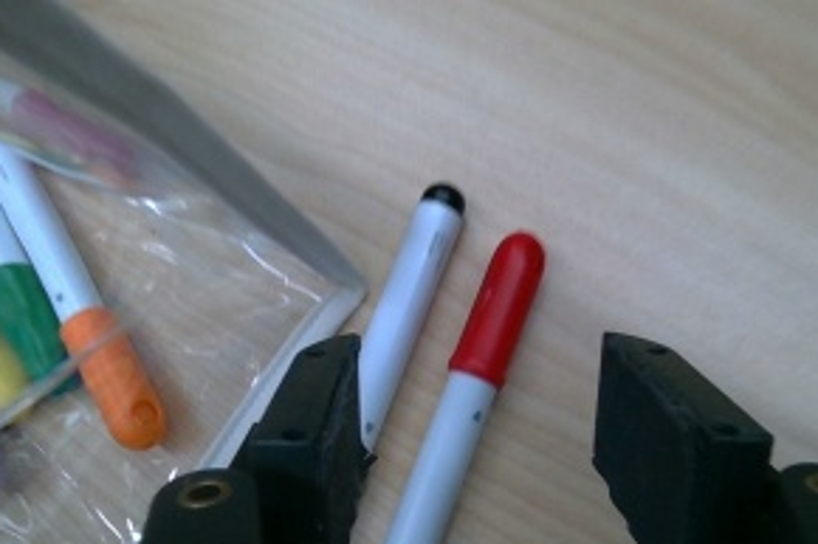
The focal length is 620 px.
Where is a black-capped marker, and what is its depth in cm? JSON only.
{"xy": [410, 303], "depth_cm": 18.3}
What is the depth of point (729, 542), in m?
0.074
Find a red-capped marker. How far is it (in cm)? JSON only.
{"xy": [452, 424], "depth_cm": 17.5}
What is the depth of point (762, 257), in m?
0.187
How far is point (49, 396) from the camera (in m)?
0.197
